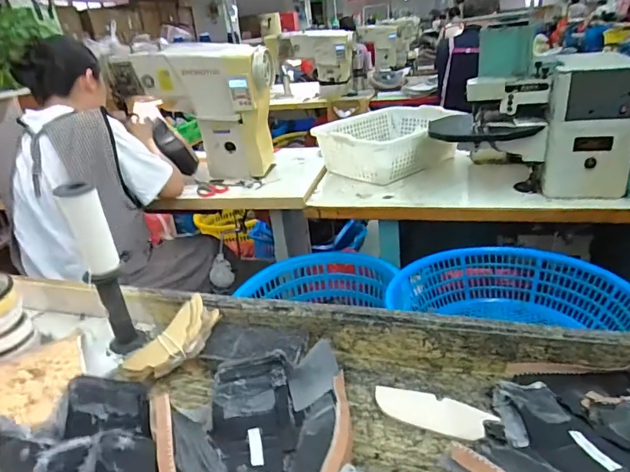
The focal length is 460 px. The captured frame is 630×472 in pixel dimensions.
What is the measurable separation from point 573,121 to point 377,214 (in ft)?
1.79

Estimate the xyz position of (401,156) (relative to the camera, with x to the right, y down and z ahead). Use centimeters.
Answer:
(26.5, -24.3, 138.8)

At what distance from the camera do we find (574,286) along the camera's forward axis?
1076 mm

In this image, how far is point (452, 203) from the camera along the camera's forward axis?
4.090 ft

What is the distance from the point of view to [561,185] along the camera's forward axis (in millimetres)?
1219

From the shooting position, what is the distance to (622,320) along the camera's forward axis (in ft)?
3.13

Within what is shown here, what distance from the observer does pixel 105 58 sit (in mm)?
1372

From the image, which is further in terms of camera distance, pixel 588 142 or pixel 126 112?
pixel 126 112

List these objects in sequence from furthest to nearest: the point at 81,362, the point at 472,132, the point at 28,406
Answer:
the point at 472,132
the point at 81,362
the point at 28,406

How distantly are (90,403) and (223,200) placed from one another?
938mm

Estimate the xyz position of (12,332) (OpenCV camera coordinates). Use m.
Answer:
(-0.505, 0.161, 0.761)

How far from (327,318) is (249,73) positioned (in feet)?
2.89

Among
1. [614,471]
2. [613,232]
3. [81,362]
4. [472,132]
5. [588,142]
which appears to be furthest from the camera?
[613,232]

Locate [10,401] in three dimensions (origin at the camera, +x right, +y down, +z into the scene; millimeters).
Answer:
(-398, 216, 595)

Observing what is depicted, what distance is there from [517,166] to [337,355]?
91.2 cm

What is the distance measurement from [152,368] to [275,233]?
89.9 cm

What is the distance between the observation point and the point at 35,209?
1170mm

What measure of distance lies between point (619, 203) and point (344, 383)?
0.94 m

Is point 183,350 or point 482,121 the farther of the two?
point 482,121

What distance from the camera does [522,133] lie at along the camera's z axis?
126.0 centimetres

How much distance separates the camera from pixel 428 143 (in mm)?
1557

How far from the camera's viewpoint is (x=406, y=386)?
0.65 m

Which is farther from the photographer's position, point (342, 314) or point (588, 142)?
point (588, 142)
